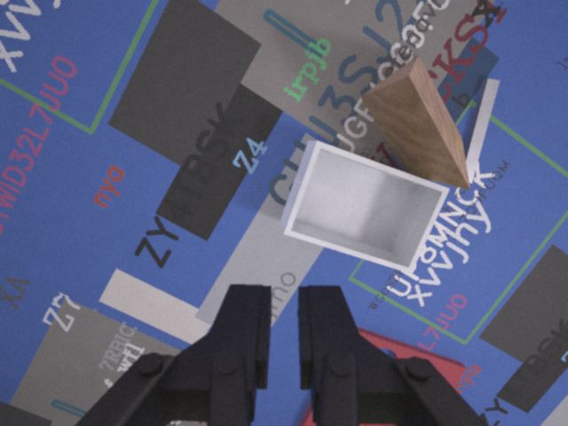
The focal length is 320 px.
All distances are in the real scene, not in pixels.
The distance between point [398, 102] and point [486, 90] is 10.5 cm.
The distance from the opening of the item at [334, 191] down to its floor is 3.5 cm.
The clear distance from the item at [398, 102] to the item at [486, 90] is 0.5 cm.
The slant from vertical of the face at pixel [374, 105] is 0°.
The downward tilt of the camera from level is 76°.
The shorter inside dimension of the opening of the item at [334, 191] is 6.1 cm.
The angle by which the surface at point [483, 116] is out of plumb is 89°.
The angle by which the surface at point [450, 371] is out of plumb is 90°.
